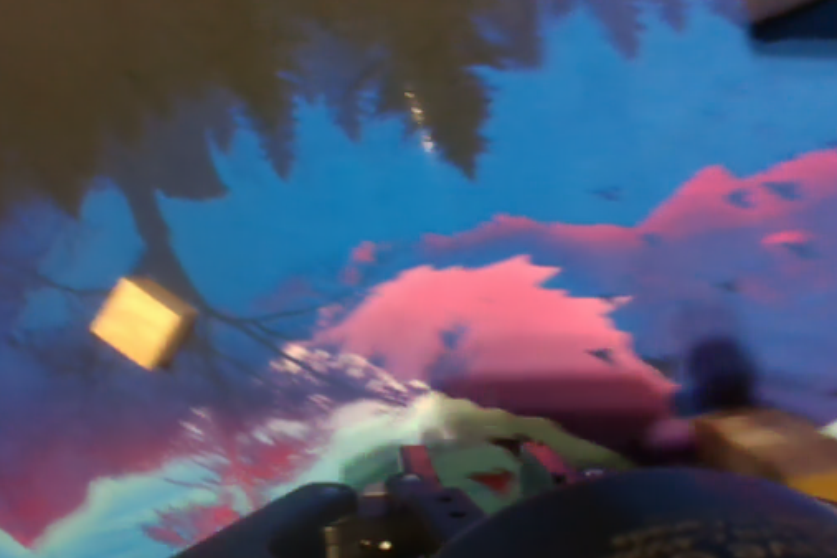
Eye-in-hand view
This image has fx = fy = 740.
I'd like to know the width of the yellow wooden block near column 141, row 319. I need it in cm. 4.1 cm
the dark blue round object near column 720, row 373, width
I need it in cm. 3.0 cm
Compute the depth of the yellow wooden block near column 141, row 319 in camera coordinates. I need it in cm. 34.1 cm
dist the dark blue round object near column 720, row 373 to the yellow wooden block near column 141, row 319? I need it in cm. 26.6 cm
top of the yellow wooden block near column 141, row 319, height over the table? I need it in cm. 3.0 cm
